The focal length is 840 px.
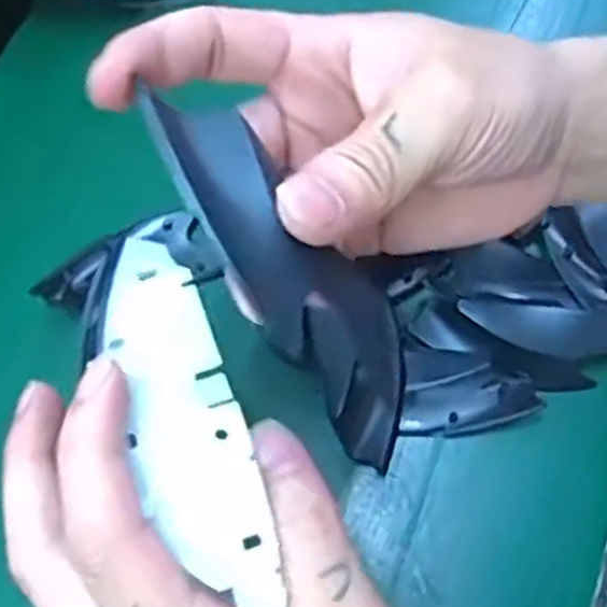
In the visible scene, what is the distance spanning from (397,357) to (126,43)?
0.18m

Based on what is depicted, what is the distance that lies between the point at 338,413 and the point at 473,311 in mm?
66

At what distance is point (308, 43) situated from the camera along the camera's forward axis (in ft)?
0.76

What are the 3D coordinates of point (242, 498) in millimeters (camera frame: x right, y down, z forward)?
(-15, 48, 214)

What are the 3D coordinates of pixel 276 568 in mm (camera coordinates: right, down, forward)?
(-6, 65, 213)

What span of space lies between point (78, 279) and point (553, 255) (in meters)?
0.20

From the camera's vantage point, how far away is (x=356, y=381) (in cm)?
33.5

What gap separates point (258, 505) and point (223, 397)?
28 mm

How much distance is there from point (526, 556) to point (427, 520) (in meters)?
0.04

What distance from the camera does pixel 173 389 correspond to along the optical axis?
0.22m

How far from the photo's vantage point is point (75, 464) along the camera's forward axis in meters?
0.20

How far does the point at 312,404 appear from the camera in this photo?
0.33 meters

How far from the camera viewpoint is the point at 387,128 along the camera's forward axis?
20.8cm

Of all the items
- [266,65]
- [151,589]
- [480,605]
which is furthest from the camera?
[480,605]

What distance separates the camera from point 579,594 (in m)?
0.31

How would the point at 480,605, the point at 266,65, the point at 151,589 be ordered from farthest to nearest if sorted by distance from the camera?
the point at 480,605, the point at 266,65, the point at 151,589

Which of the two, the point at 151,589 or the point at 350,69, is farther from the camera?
the point at 350,69

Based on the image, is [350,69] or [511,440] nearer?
[350,69]

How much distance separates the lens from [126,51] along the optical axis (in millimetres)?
204

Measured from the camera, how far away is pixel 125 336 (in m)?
0.23

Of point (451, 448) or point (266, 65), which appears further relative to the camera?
point (451, 448)

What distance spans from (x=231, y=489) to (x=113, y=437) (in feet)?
0.10

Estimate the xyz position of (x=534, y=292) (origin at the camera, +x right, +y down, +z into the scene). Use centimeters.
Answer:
(9.5, -0.5, 34.0)
